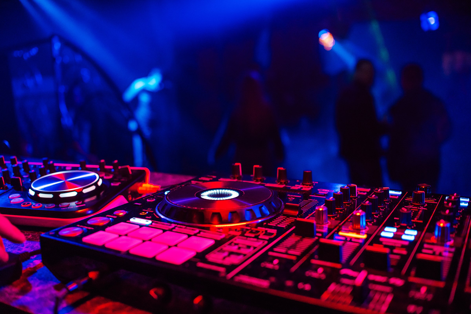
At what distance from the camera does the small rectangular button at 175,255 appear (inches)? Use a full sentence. The camera sees the small rectangular button at 175,255 at a depth of 16 in.
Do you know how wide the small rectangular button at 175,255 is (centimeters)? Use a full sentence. The estimated width of the small rectangular button at 175,255 is 3 cm.
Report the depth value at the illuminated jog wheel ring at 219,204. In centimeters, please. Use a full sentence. Along the camera's viewing axis, the illuminated jog wheel ring at 219,204 is 50 cm out.
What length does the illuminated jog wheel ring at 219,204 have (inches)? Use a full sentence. The object referred to as the illuminated jog wheel ring at 219,204 is roughly 6 in long.
